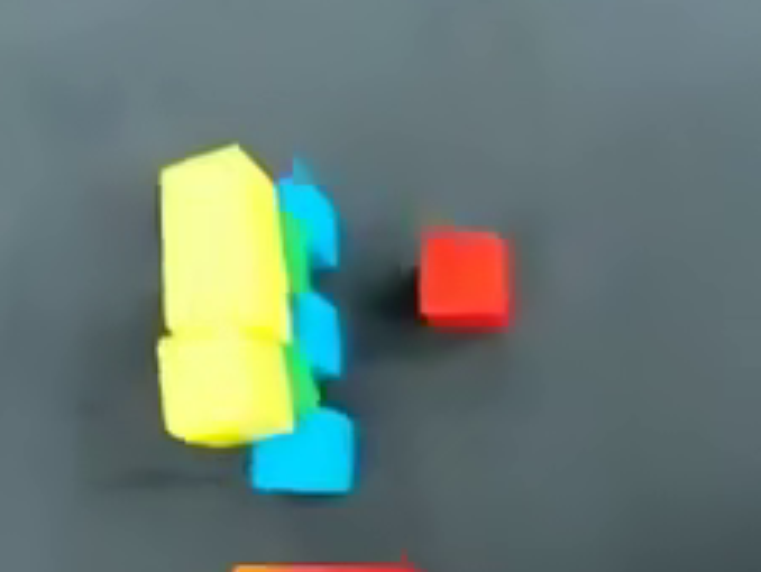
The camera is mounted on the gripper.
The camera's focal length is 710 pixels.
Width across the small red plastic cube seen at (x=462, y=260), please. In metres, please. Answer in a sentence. The estimated width of the small red plastic cube seen at (x=462, y=260) is 0.03 m.
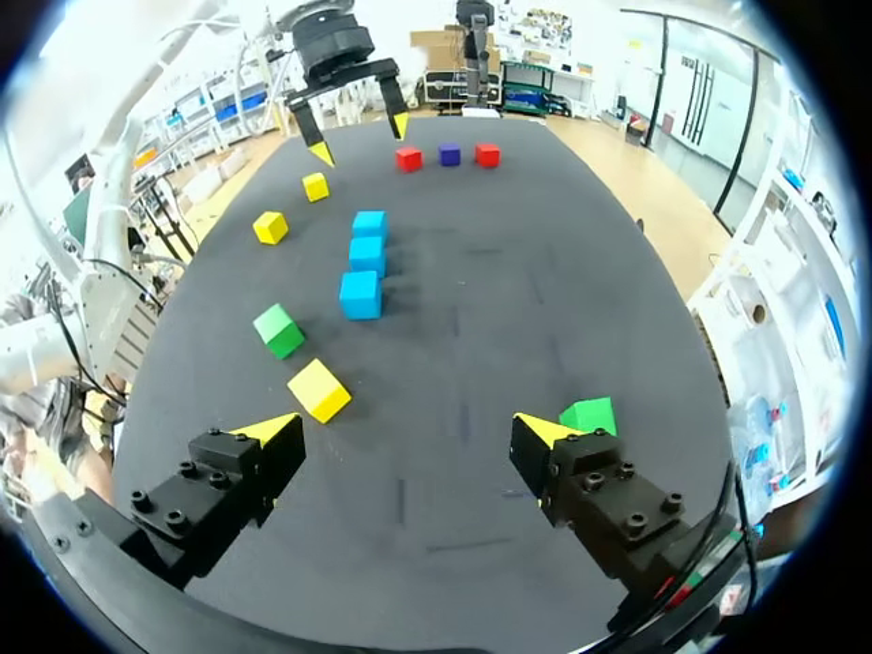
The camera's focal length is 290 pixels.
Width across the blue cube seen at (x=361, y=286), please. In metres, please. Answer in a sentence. The estimated width of the blue cube seen at (x=361, y=286) is 0.03 m.
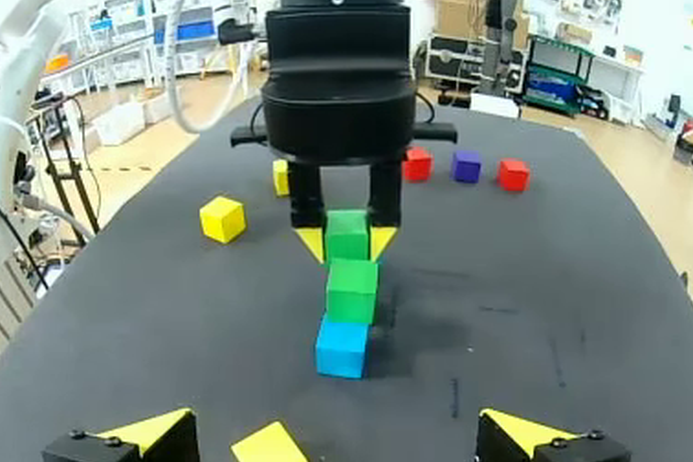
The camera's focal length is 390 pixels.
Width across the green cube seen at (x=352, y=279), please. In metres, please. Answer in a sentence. The estimated width of the green cube seen at (x=352, y=279) is 0.03 m.
